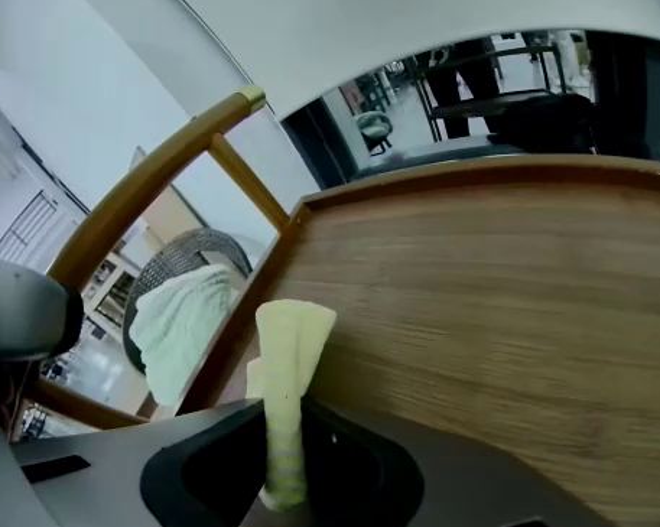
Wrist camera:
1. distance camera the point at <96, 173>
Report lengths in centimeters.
79 cm
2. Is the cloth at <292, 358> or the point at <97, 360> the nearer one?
the cloth at <292, 358>
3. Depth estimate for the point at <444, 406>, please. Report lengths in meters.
0.07 m
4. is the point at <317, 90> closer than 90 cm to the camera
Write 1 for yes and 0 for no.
1
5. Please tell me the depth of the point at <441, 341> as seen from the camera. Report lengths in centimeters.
9 cm
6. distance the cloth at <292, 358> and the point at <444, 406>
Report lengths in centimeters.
7 cm
